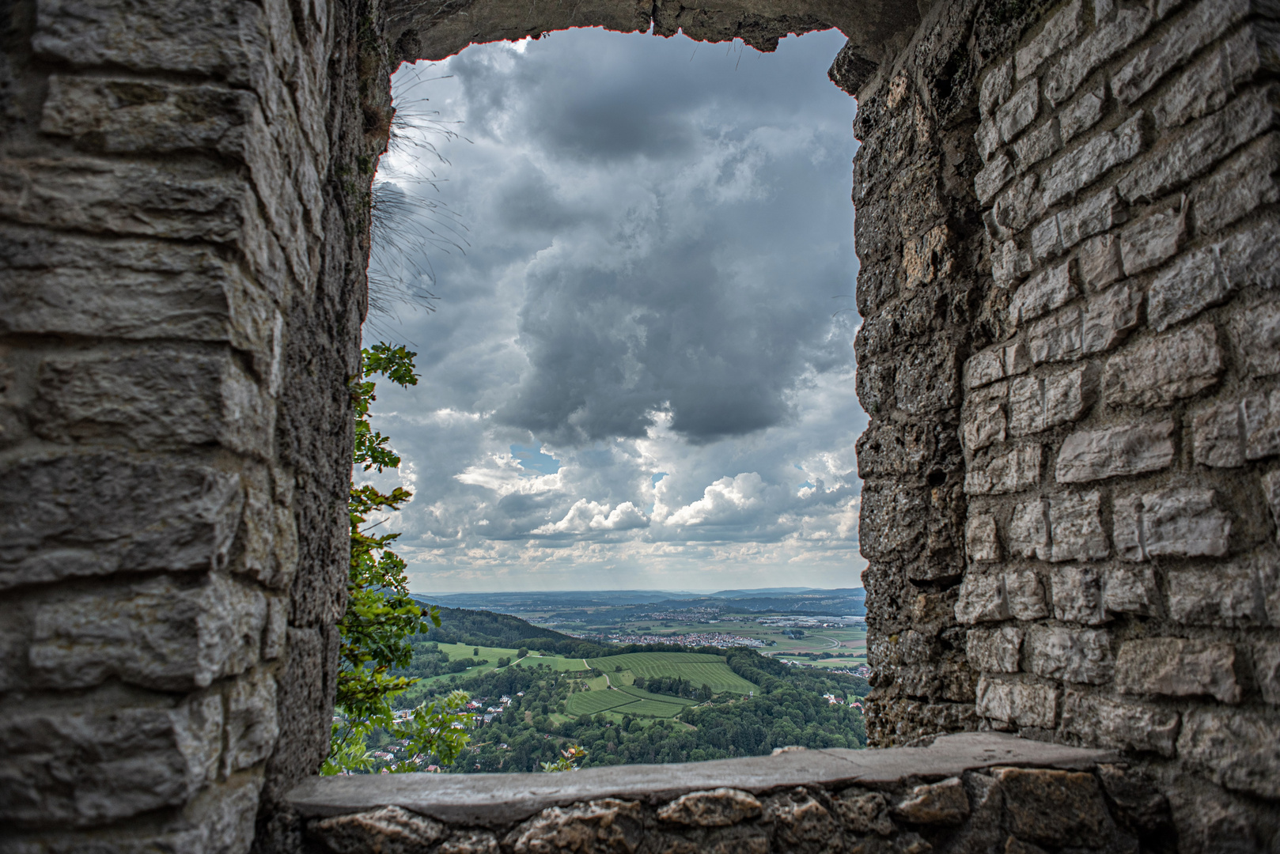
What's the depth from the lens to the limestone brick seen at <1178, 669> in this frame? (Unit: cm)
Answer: 131.8
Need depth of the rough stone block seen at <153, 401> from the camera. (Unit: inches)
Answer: 37.0
